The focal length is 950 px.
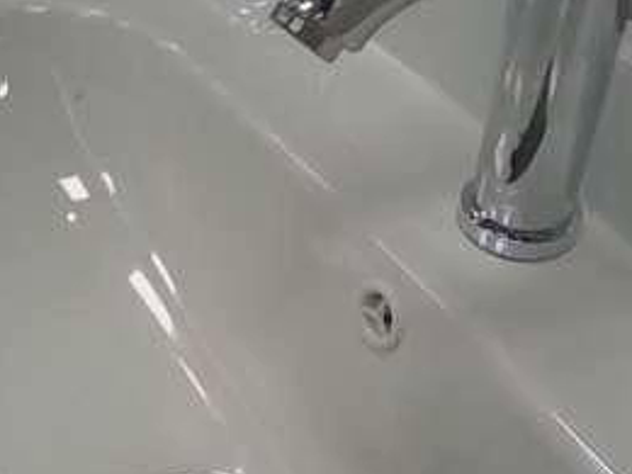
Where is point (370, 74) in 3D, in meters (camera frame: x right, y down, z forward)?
(0.027, -0.080, 0.491)

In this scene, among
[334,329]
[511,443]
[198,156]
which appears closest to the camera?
[511,443]

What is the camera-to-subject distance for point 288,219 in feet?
1.42

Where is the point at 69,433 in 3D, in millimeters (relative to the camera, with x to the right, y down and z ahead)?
(-118, 94, 443)

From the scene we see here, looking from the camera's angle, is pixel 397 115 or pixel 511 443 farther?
pixel 397 115

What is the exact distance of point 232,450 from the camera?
437 millimetres

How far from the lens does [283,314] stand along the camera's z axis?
0.43m

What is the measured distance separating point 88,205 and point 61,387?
10.9 centimetres

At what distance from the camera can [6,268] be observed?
50.1cm

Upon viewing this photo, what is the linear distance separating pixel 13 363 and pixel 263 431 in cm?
13.2

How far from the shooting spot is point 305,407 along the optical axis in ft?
1.38

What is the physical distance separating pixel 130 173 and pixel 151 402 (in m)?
0.13

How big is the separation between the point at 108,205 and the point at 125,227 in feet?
0.06

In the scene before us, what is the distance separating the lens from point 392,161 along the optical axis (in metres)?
0.43

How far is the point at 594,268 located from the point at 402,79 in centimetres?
15.1

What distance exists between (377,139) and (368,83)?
50 millimetres

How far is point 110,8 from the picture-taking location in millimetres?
530

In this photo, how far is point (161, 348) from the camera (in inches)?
19.00

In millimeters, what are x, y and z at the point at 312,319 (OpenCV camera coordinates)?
(-2, 37, 418)

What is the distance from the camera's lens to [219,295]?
0.47m

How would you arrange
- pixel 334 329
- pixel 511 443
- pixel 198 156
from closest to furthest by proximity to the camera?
pixel 511 443 → pixel 334 329 → pixel 198 156

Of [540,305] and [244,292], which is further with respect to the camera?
[244,292]
